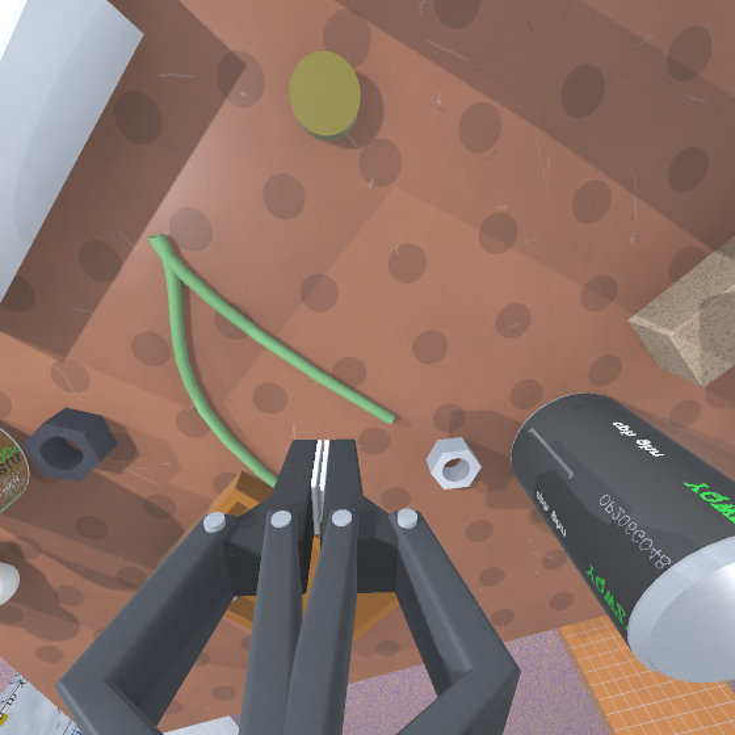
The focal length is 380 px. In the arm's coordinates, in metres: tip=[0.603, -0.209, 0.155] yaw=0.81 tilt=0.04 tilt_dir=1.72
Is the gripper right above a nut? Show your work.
Nut: pixel (457, 471)
Where the gripper would land: (332, 366)
Error right in the image ≈ 0.073 m
Error up in the image ≈ -0.067 m
Image right, in the arm's axes = (cos(yaw), sin(yaw)) = (cos(0.81), sin(0.81)) = (0.689, 0.724)
Image up, in the arm's axes = (-sin(yaw), cos(yaw)) = (-0.724, 0.689)
Move = error right × image right + error up × image up = 0.073 × (0.689, 0.724) + (-0.067) × (-0.724, 0.689) = (0.099, 0.007) m
Goal = tip + move = (0.603, -0.209) + (0.099, 0.007) = (0.702, -0.202) m
Length of the move = √(0.099² + 0.007²) = 0.099 m
Lined up (within 0.02 m)? 0.099 ≥ 0.02, so no
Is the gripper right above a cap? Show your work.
Cap: pixel (324, 95)
Where the gripper would land: (332, 366)
Error right in the image ≈ 0.002 m
Error up in the image ≈ 0.119 m
Image right, in the arm's axes = (cos(yaw), sin(yaw)) = (cos(0.81), sin(0.81)) = (0.689, 0.724)
Image up, in the arm's axes = (-sin(yaw), cos(yaw)) = (-0.724, 0.689)
Move = error right × image right + error up × image up = 0.002 × (0.689, 0.724) + 0.119 × (-0.724, 0.689) = (-0.085, 0.083) m
Goal = tip + move = (0.603, -0.209) + (-0.085, 0.083) = (0.518, -0.126) m
Length of the move = √((-0.085)² + 0.083²) = 0.119 m
Lined up (within 0.02 m)? 0.119 ≥ 0.02, so no
